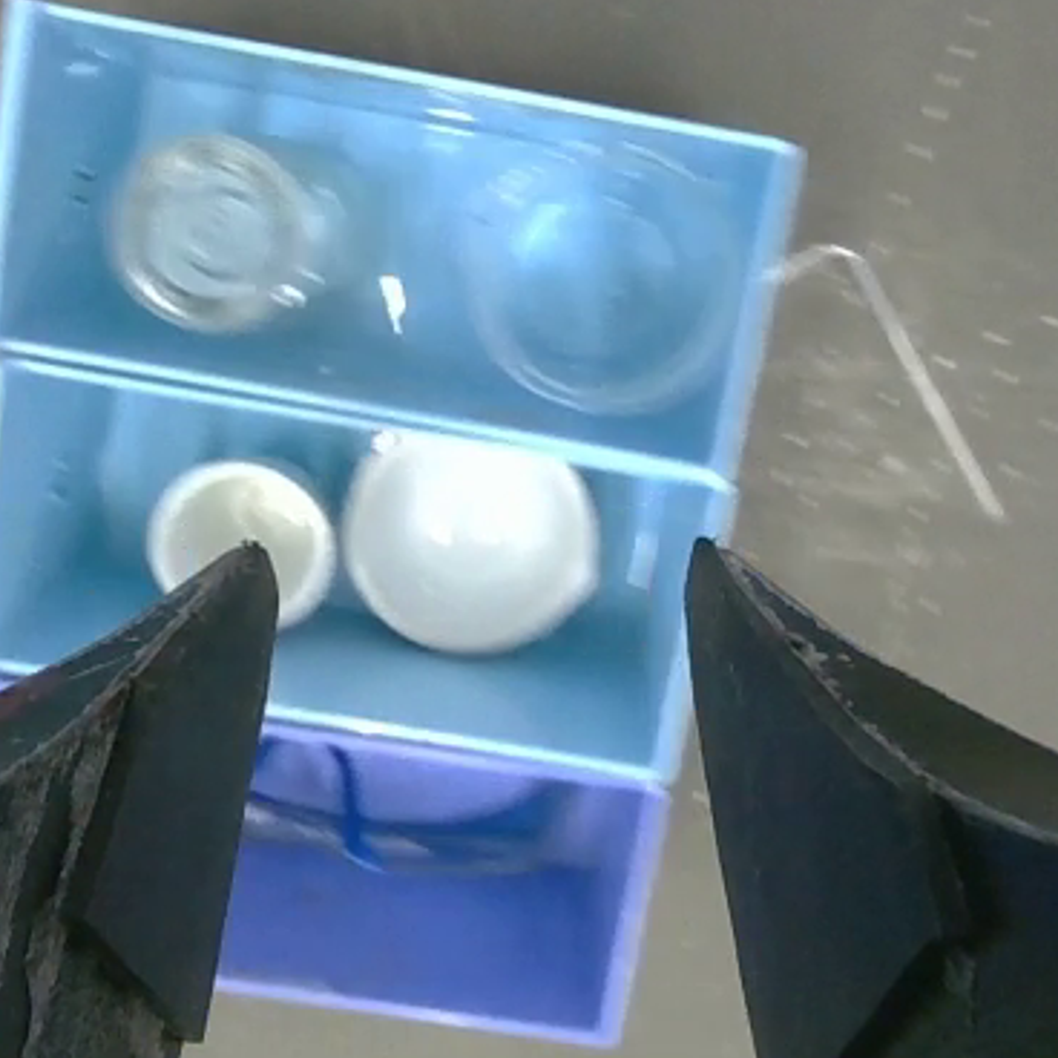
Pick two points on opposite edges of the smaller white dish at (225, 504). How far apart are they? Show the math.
Physical size ≈ 4.7 cm
Edge pixels: (156, 508), (335, 565)
Apparent size = sqrt((335 - 156)^2 + (565 - 508)^2) = 188 px
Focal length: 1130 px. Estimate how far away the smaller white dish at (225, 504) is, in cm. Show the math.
Distance = focal length * physical size / apparent size = 1130 * 4.7 / 188 = 28.2 cm
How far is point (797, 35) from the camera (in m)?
0.303
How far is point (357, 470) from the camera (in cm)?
32.3
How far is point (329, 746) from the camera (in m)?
0.337
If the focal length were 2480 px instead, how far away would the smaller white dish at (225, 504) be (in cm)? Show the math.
Distance = focal length * physical size / apparent size = 2480 * 4.7 / 188 = 62.0 cm
